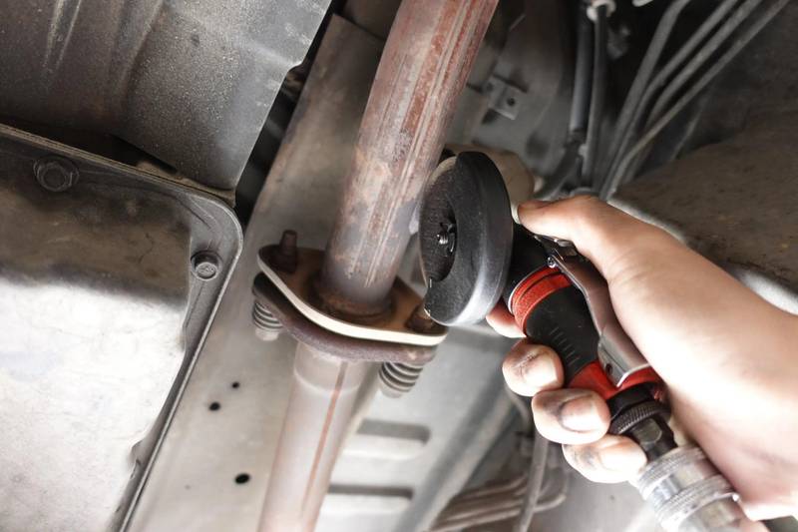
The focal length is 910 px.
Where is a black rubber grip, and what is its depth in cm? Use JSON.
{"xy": [565, 329], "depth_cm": 41.1}
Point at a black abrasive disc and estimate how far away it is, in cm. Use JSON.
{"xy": [465, 240], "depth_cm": 41.5}
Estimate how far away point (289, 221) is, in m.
0.566
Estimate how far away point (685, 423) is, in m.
0.434
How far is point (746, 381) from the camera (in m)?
0.399
